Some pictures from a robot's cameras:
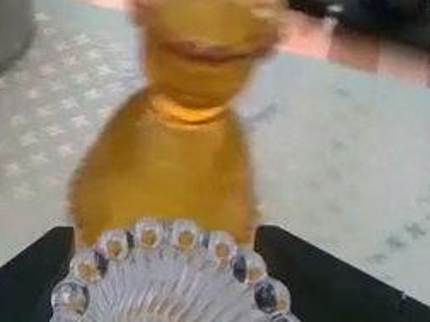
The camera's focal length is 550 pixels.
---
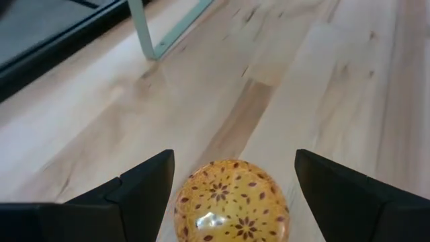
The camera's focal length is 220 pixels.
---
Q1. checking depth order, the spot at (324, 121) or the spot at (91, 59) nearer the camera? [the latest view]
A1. spot at (324, 121)

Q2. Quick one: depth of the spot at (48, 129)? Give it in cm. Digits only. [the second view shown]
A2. 18.9

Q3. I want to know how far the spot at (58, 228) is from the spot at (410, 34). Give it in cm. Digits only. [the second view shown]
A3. 41.7

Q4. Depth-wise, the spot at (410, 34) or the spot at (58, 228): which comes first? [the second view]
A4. spot at (58, 228)

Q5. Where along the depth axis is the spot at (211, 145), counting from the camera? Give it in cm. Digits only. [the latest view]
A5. 18.1

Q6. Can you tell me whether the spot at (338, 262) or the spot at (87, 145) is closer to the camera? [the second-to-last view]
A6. spot at (338, 262)

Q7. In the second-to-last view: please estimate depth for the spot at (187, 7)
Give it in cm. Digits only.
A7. 15.3

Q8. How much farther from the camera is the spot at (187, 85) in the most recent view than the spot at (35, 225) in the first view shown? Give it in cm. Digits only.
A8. 4.0

